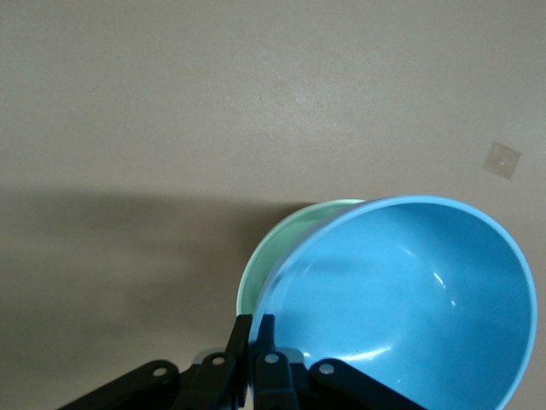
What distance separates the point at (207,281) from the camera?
~9.3 inches

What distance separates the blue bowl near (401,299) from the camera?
~7.2 inches

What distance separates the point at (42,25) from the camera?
~7.6 inches

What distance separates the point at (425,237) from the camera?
~6.7 inches

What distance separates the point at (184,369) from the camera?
~9.8 inches

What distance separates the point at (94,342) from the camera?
~9.2 inches

